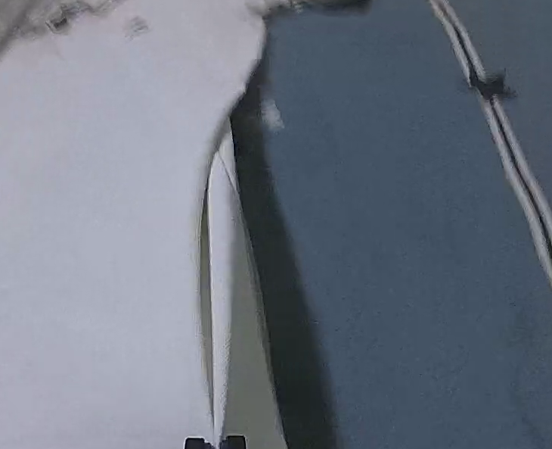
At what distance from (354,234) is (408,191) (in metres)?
0.044

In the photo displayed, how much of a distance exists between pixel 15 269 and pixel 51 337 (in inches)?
3.33

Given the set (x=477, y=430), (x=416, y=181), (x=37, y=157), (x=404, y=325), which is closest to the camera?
(x=477, y=430)

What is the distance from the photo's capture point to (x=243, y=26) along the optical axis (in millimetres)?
433

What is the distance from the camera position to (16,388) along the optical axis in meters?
0.241

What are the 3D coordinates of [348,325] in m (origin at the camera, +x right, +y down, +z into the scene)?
(0.037, 0.050, 0.232)

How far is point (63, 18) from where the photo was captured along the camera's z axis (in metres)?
0.664

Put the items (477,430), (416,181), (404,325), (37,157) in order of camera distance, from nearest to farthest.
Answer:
(477,430) < (404,325) < (416,181) < (37,157)

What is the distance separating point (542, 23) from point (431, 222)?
0.270 m

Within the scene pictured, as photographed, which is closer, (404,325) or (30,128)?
(404,325)

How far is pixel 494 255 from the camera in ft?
0.774

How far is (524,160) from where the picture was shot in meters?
0.268

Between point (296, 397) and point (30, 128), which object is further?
point (30, 128)

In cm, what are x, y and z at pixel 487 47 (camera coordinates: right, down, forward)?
(17.6, -15.4, 34.3)

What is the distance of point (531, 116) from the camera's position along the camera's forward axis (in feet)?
0.946

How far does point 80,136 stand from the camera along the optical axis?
1.305 feet

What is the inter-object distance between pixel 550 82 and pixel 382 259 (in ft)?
0.702

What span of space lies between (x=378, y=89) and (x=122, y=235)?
0.209 m

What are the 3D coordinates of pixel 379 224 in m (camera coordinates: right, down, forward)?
(0.059, -0.001, 0.263)

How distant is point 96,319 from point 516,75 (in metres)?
0.346

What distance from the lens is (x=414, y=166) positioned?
11.12 inches

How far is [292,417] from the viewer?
210 mm

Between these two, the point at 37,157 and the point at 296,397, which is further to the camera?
the point at 37,157
